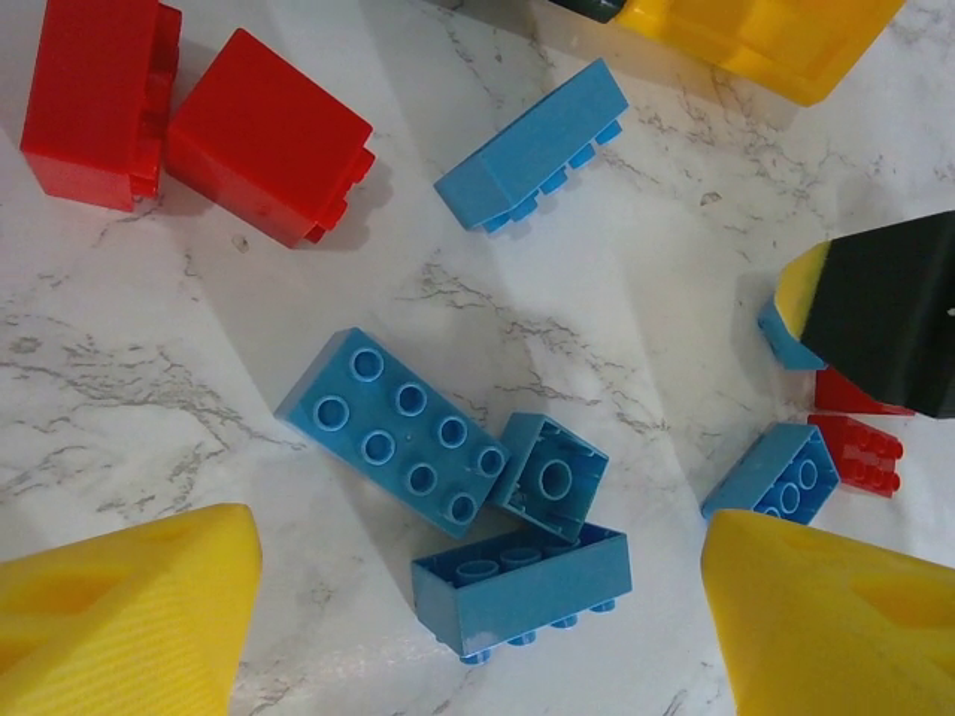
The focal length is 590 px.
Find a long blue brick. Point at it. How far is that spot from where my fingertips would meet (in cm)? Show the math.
Where the fingertips would meet: pixel (481, 537), depth: about 9.5 cm
Long blue brick: pixel (485, 595), depth: about 16.2 cm
Ahead = object depth - fingertip depth = 16.2 - 9.5 = 6.7 cm
Right of the fingertips: about 0.2 cm
Down from the fingertips: about 3.7 cm
Total distance = sqrt(ahead^2 + right^2 + down^2) = sqrt(6.7^2 + 0.2^2 + 3.7^2) = 7.7 cm
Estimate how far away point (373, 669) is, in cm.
17.8
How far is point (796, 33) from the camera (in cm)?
23.1
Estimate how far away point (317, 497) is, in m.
0.17
